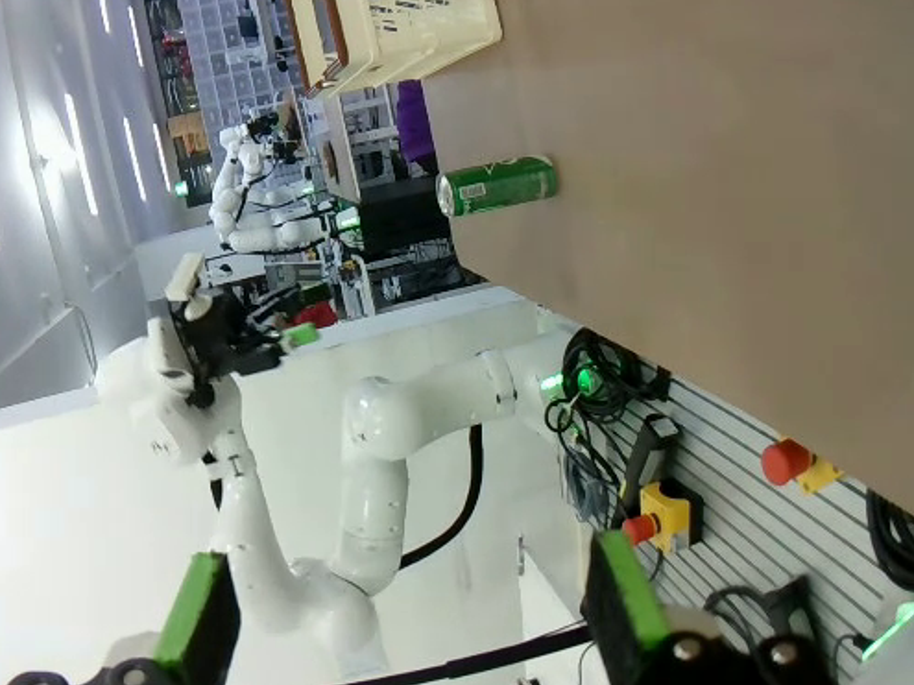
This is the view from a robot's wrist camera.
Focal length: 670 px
<question>Verify: width of the can > 3.2 centimeters?</question>
<answer>yep</answer>
<question>Please tell me the depth of the can as seen from the camera. No need to be exact.</question>
<answer>71 centimeters</answer>
